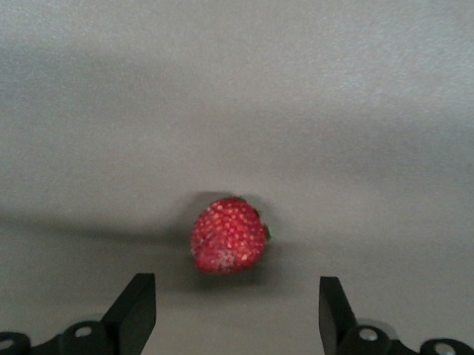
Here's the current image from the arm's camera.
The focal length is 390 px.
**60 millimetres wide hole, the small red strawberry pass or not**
yes

